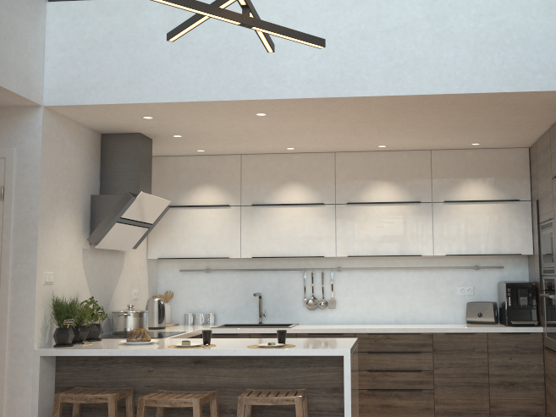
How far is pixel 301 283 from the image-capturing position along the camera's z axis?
7.01 m

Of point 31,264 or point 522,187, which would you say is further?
point 522,187

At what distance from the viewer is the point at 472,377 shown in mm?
6126

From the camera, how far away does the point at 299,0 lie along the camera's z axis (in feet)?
15.6

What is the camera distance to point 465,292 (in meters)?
6.76

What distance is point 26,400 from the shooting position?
15.8 feet

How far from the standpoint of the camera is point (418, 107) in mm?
4949

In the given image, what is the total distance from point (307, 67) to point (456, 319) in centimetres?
314

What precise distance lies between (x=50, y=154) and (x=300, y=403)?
7.59 feet

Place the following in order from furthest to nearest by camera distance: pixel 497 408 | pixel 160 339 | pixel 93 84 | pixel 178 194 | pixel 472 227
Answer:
pixel 178 194, pixel 472 227, pixel 497 408, pixel 160 339, pixel 93 84

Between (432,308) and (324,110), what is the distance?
2599 millimetres

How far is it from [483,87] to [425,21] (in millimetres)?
557

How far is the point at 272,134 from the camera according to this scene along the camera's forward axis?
5.90 meters

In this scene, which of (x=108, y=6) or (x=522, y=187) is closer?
(x=108, y=6)

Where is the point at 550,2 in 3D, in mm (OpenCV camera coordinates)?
(1687, -1275, 4509)

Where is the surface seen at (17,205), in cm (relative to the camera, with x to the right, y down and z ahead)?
(-166, -2, 494)

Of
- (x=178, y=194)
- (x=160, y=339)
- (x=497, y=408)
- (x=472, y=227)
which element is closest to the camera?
(x=160, y=339)

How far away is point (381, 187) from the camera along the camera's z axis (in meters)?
6.65

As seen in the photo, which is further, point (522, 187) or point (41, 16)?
point (522, 187)

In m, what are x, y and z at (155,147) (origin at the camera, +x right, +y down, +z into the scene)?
(-1.05, -0.53, 6.55)

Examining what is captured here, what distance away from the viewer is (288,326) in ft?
21.2

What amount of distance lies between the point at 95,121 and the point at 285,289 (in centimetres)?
250

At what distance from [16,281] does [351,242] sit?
2899mm
